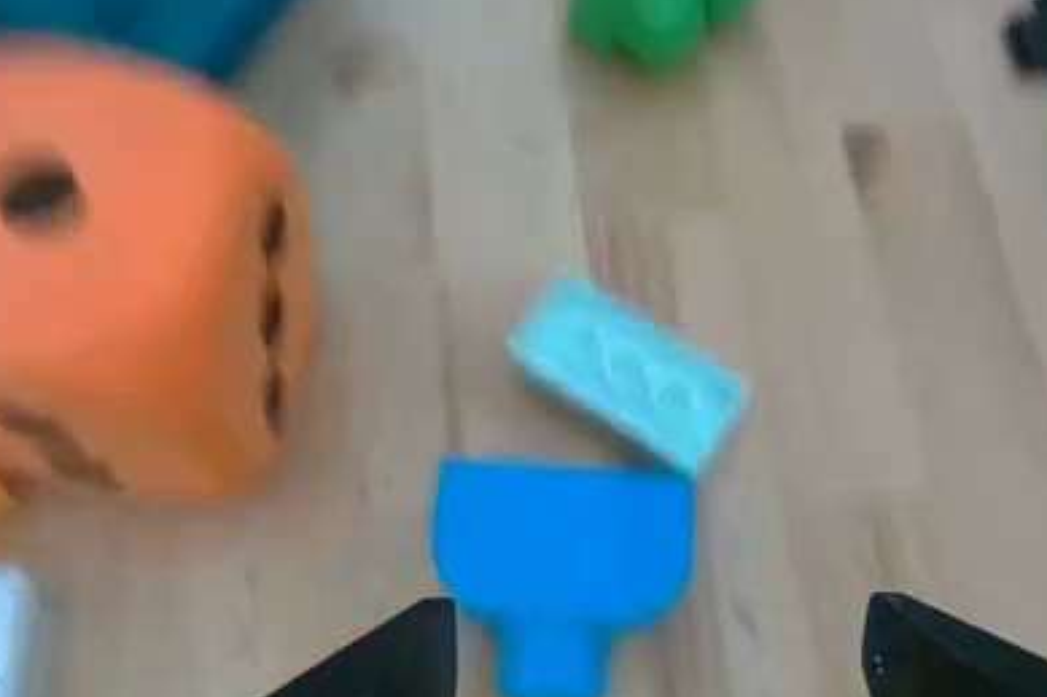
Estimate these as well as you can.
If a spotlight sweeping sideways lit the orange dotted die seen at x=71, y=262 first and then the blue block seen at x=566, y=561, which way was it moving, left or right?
right
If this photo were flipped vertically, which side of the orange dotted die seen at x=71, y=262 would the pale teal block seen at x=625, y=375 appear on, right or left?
right
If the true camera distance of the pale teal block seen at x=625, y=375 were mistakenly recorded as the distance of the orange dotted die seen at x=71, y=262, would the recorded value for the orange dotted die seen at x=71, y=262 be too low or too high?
too high
